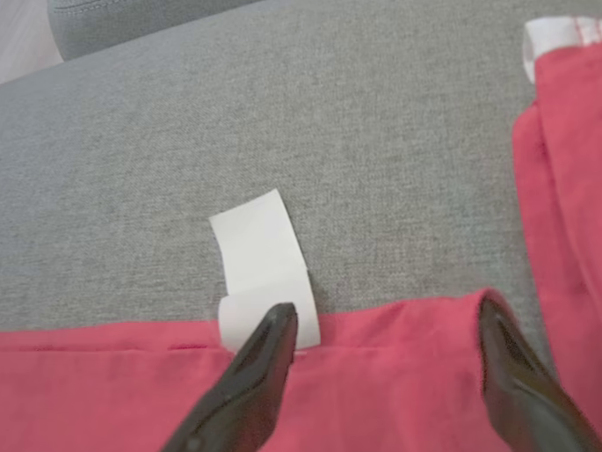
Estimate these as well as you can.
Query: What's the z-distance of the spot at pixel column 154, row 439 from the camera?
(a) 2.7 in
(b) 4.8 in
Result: b
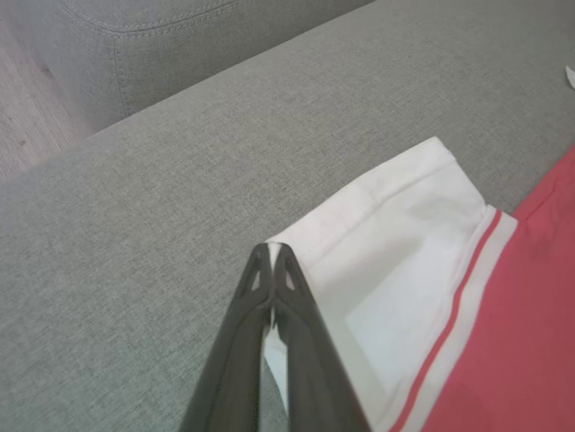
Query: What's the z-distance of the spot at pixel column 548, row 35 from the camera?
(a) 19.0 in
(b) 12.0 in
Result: b
